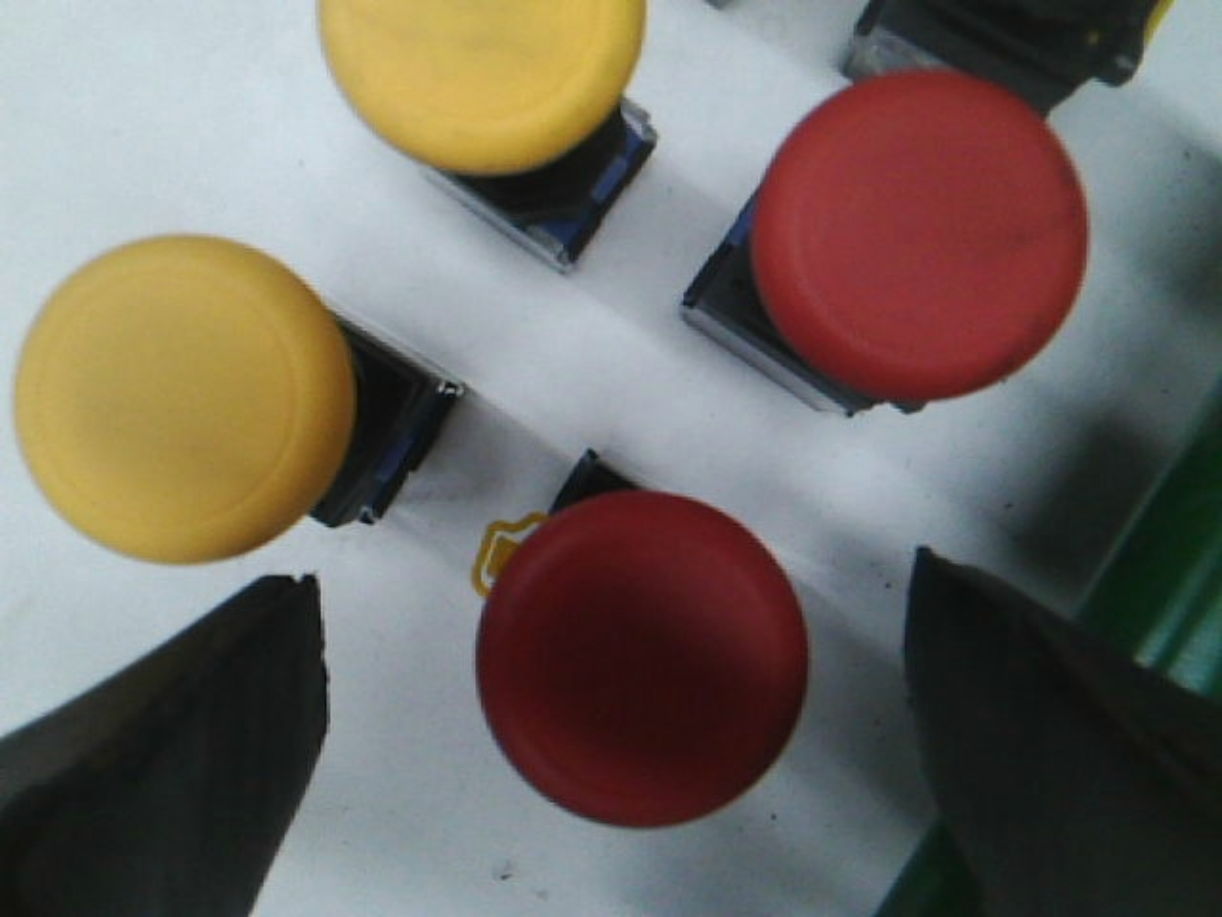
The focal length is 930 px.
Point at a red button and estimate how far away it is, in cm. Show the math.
Pixel: (640, 658)
Opposite edges: (642, 490), (642, 828)
Size in the image = 828 - 490 = 338 px
Physical size ~ 3.8 cm
Depth = focal length * physical size / size in the image = 930 * 3.8 / 338 = 10.5 cm
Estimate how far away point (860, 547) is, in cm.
18.3
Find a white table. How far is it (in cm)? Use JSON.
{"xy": [134, 134], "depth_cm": 18.2}
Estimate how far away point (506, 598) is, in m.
0.108
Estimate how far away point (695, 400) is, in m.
0.183
